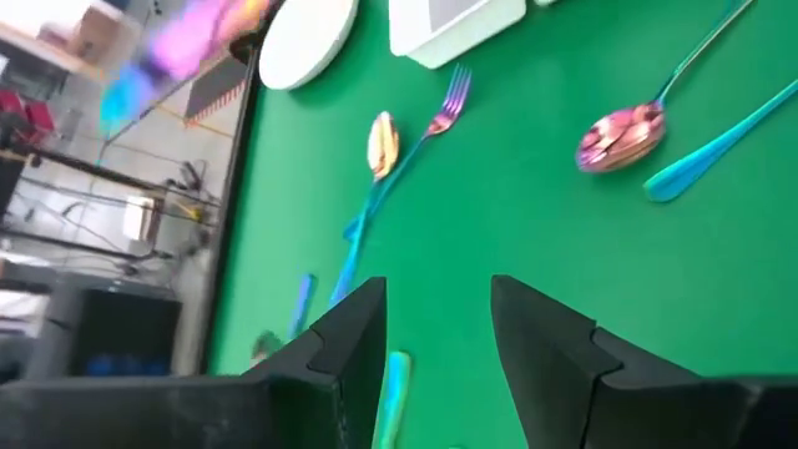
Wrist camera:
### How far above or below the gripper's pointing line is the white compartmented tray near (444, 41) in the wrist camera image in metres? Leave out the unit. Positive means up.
0.092

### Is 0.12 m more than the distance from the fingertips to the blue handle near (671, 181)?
No.

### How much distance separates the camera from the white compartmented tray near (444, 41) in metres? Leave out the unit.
0.381

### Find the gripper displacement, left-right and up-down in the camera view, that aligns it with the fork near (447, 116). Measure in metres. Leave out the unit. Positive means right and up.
(0.031, 0.025)

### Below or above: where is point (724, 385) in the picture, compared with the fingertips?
Below.

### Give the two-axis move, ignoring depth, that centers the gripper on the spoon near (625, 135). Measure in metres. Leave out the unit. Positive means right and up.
(0.136, 0.023)

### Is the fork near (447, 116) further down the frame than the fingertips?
No.

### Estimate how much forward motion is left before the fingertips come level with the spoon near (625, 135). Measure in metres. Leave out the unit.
0.173

